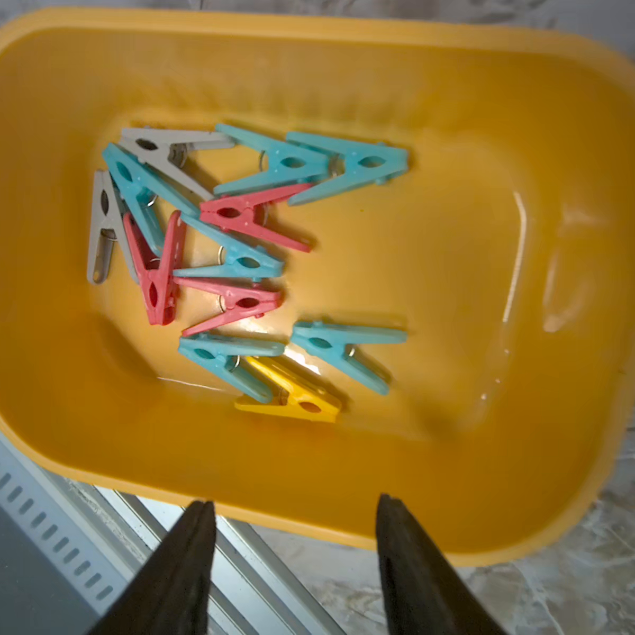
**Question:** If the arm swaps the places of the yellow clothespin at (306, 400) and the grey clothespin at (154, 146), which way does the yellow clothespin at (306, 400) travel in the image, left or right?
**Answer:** left

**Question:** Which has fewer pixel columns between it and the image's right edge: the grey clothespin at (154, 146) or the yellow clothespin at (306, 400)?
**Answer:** the yellow clothespin

